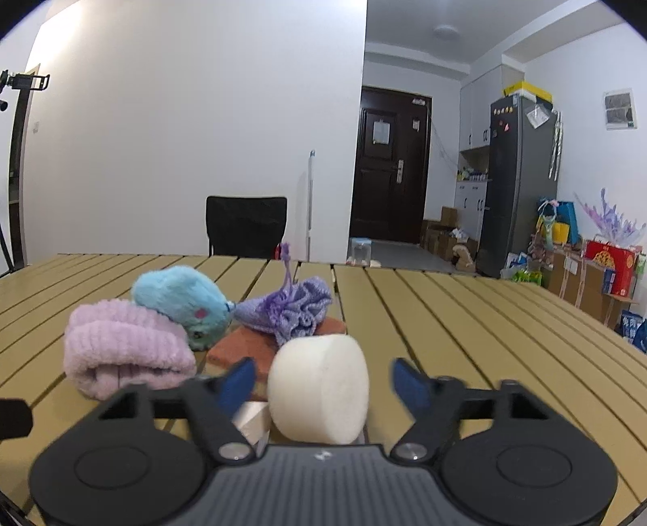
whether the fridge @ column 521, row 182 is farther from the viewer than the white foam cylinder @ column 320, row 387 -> yes
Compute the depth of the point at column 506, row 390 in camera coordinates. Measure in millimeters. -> That's 77 mm.
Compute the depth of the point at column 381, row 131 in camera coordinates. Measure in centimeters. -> Approximately 360.3 cm.
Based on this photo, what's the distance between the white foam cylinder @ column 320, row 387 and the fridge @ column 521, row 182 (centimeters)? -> Looks like 277.7 cm.
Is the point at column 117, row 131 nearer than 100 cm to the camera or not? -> no
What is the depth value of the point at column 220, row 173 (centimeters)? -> That's 159.7 cm.
